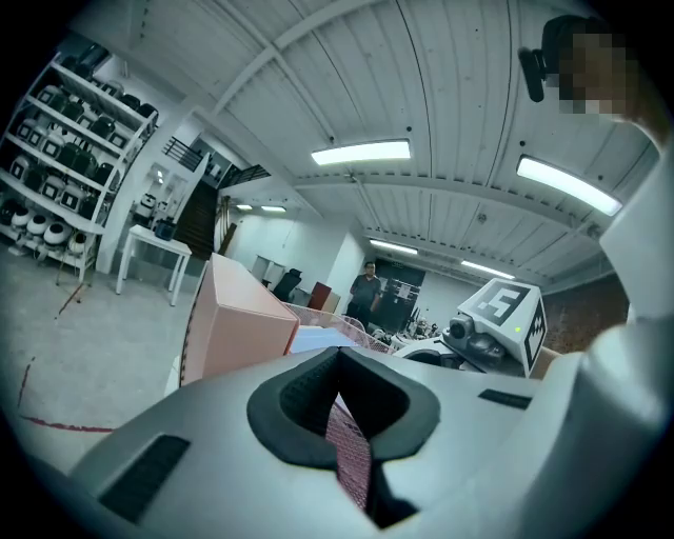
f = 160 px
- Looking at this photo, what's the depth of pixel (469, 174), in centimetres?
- 142.1 centimetres
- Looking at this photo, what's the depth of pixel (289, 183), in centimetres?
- 297.7 centimetres
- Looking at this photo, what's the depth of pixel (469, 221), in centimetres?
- 217.7 centimetres
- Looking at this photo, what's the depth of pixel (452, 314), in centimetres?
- 399.2 centimetres
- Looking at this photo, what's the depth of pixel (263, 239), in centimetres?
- 475.6 centimetres
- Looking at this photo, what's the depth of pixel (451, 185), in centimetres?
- 163.1 centimetres
